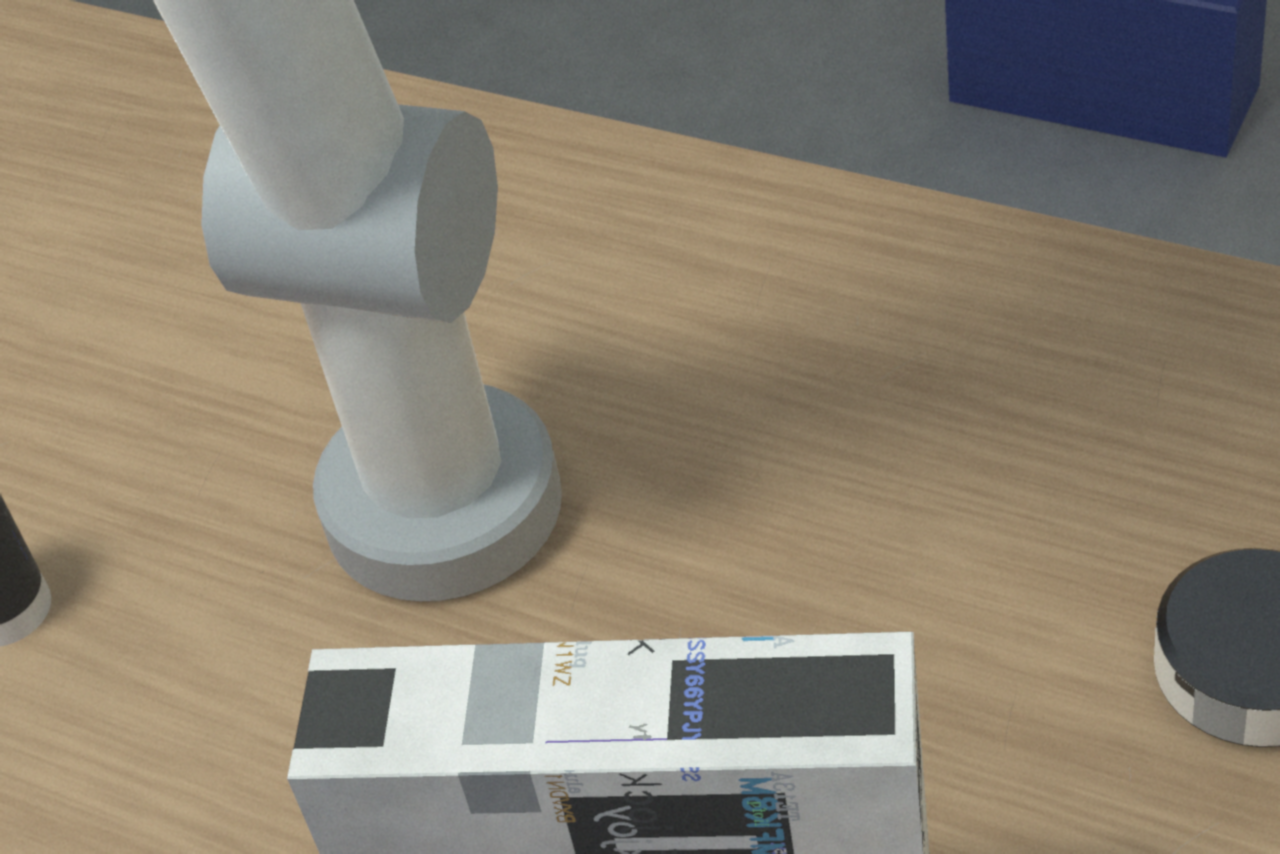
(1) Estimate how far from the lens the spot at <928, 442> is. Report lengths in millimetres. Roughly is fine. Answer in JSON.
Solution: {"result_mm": 1104}
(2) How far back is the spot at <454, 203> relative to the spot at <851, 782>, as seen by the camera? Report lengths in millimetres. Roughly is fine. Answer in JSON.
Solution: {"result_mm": 148}
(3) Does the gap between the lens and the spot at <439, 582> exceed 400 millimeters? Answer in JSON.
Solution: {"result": true}
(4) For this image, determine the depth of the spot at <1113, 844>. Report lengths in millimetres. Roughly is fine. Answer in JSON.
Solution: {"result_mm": 945}
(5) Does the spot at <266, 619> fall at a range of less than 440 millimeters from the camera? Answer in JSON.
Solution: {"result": false}
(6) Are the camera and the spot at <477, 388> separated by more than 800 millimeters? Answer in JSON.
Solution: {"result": true}
